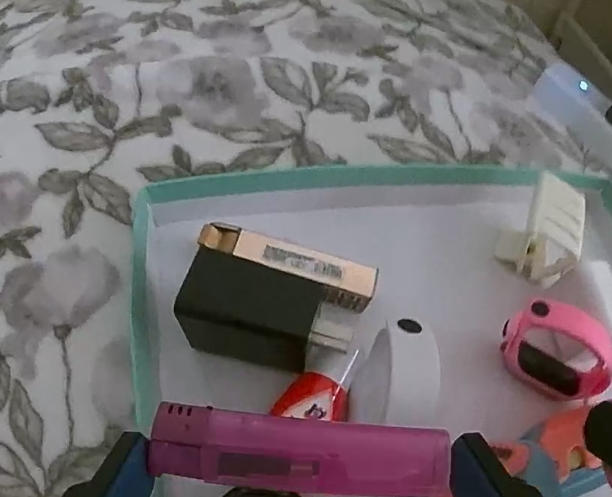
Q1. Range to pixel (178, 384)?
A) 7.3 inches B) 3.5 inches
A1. A

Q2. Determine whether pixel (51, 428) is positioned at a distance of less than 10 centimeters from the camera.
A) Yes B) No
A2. B

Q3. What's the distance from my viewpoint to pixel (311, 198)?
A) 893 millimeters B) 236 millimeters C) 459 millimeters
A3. B

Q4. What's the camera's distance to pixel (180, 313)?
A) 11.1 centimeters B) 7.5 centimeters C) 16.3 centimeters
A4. C

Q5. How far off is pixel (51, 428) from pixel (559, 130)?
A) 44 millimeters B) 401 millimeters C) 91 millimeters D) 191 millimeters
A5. B

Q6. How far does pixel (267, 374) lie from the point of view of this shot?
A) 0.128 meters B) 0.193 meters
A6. B

